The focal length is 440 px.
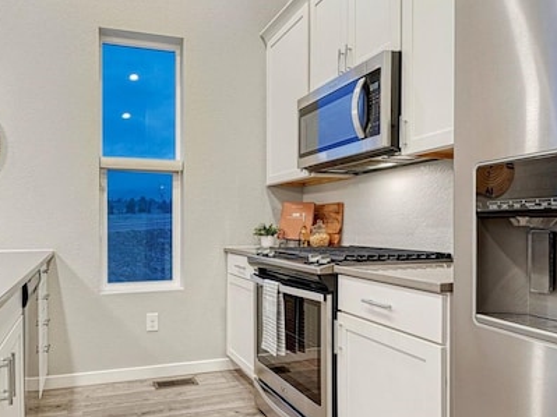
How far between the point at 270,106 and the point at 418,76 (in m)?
1.51

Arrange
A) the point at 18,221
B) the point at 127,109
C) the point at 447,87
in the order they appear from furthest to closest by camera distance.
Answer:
1. the point at 127,109
2. the point at 18,221
3. the point at 447,87

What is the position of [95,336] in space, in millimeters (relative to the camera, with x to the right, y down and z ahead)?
(-1233, 867, 2788)

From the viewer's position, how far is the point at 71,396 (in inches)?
100

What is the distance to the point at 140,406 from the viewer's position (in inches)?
97.4

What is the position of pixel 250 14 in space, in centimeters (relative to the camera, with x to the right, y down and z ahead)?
(-23, -145, 338)

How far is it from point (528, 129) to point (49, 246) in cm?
260

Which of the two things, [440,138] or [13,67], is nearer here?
[440,138]

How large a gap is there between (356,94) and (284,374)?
141 centimetres

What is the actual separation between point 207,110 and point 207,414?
203 cm

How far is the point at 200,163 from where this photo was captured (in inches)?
124

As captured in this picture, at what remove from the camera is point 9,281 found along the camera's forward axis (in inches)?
48.9

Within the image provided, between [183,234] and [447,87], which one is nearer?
[447,87]

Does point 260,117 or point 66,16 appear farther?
point 260,117

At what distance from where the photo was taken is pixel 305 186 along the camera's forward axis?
342cm

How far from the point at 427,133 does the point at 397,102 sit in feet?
0.79

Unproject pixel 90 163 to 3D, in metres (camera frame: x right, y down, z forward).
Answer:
(-1.26, -0.30, 2.81)

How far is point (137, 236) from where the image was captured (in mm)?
3065

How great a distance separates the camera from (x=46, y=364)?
2.59 metres

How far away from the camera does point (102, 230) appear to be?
2927 millimetres

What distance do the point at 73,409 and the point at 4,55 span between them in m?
2.23

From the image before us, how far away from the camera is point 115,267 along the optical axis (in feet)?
9.78

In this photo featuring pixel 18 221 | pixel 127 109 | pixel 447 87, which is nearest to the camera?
pixel 447 87
